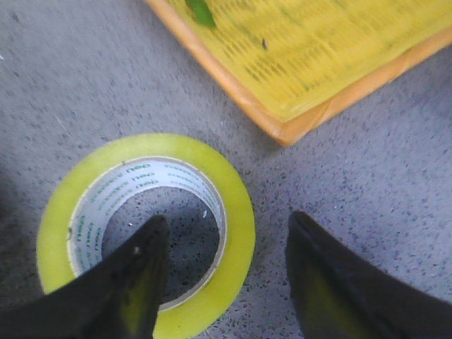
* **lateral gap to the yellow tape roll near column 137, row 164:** 2 in to the left
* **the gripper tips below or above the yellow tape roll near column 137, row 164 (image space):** below
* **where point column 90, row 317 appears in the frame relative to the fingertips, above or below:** below
